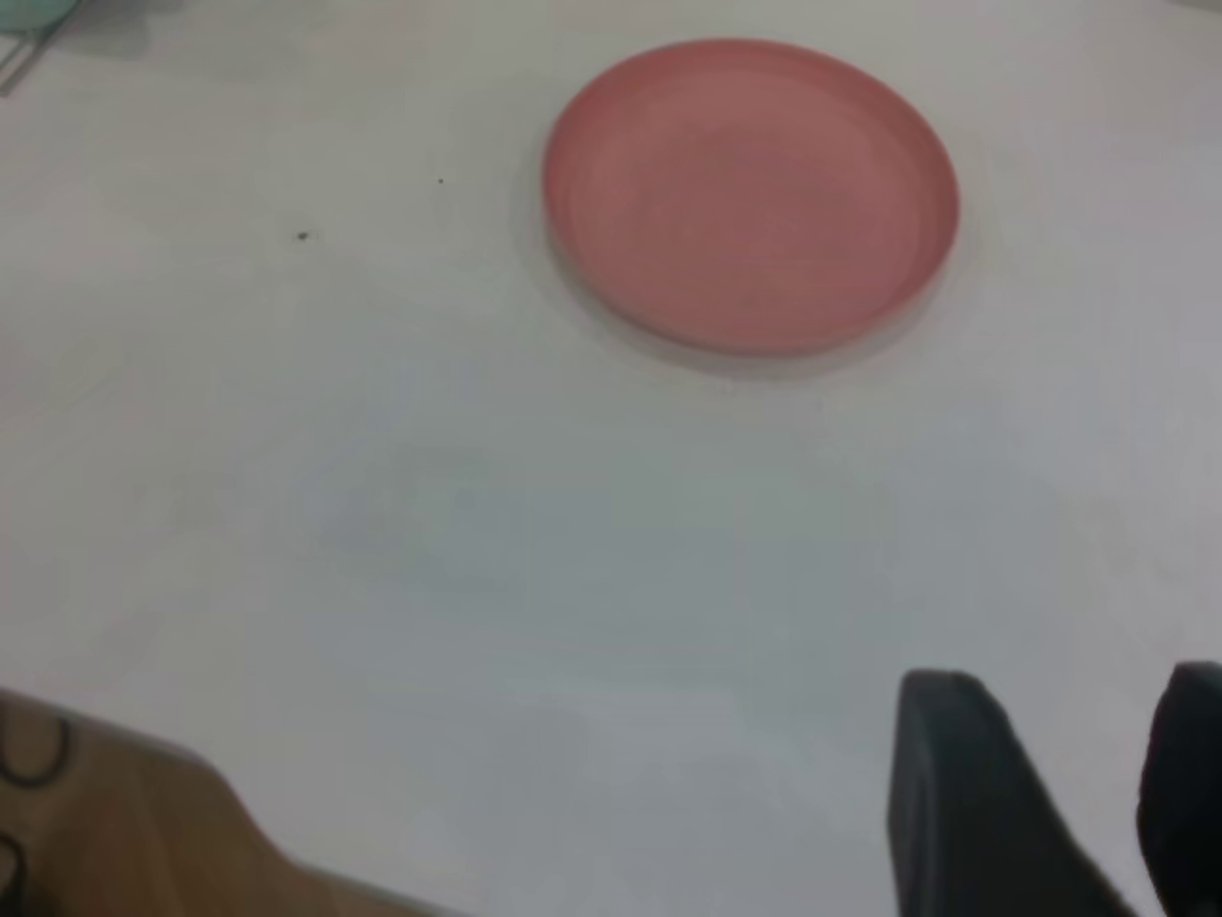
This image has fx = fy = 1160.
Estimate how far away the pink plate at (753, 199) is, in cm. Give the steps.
Physical span ≈ 20.3 cm
Edge pixels: (547, 197), (957, 197)
Apparent span = 957 − 547 = 410 px
Distance = focal length × physical span ÷ apparent span = 1160 × 20.3 ÷ 410 = 57.4 cm
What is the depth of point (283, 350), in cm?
53.1
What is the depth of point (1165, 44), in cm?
66.7
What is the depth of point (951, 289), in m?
0.566
